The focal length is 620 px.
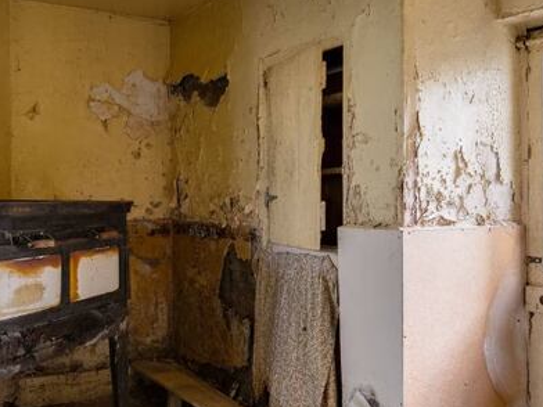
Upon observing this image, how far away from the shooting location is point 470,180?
2.42m

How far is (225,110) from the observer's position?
3517 millimetres

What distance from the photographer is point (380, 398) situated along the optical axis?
2.33m

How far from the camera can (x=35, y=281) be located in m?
2.44

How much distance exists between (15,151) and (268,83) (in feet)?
5.25

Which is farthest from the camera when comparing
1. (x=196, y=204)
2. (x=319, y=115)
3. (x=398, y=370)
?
(x=196, y=204)

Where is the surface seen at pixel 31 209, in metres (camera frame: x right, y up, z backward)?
(-0.88, -0.03, -2.44)

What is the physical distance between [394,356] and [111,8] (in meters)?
2.81

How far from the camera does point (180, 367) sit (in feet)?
12.3

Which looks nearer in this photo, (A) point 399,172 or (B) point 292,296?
(A) point 399,172

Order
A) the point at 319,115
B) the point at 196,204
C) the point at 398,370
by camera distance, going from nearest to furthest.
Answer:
the point at 398,370, the point at 319,115, the point at 196,204

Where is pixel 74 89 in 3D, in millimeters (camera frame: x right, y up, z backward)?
(-1158, 675, -3912)

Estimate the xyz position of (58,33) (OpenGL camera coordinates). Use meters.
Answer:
(-1.23, 0.99, -3.89)

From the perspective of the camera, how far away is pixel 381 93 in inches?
93.2

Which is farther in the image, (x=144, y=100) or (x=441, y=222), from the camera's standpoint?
(x=144, y=100)

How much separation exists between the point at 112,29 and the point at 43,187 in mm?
1061

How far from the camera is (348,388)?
8.17 feet

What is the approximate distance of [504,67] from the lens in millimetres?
2520

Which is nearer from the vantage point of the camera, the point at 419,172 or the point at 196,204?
the point at 419,172

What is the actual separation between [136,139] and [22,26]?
865 mm

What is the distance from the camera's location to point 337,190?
2921 mm

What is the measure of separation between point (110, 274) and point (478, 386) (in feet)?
5.45

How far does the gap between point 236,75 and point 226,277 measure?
3.63 feet
